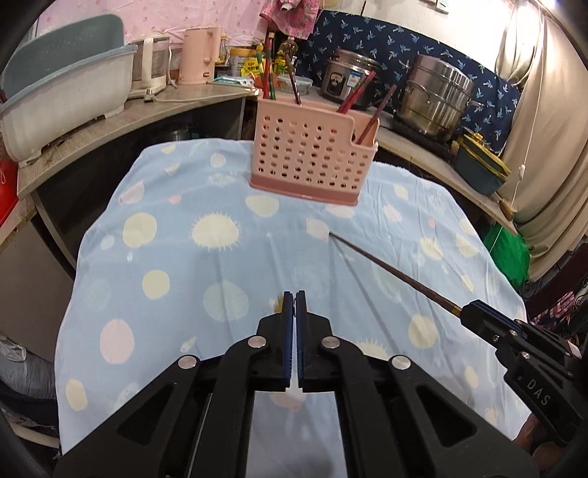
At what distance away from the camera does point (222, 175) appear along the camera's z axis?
361mm

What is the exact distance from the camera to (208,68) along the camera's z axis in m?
0.64

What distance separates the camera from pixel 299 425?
14.7 cm

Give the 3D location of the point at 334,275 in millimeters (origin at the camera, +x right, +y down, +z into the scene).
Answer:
(48, 45, 268)

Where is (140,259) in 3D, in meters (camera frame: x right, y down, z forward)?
(-0.182, 0.025, 0.223)

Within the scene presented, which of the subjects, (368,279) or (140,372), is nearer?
(140,372)

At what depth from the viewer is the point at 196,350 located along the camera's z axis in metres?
0.18

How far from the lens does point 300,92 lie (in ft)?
2.69

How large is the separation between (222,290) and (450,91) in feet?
3.01

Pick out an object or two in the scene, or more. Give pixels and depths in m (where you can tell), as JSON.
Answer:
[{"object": "pink kettle", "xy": [199, 55], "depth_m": 0.574}, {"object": "chopstick", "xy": [390, 270]}, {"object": "grey tub", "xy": [66, 91]}, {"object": "basket", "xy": [312, 158], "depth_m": 0.318}]

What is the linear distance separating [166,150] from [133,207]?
0.543 ft

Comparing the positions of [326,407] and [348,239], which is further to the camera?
[348,239]

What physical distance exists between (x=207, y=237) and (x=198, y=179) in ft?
0.41

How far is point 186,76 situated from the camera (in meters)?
0.63

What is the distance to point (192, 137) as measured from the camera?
0.71 metres

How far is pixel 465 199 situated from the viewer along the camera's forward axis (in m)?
0.61

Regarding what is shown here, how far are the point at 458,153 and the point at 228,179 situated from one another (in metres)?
0.81

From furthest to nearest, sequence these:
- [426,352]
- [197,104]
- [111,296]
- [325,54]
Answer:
[325,54] > [197,104] > [426,352] > [111,296]
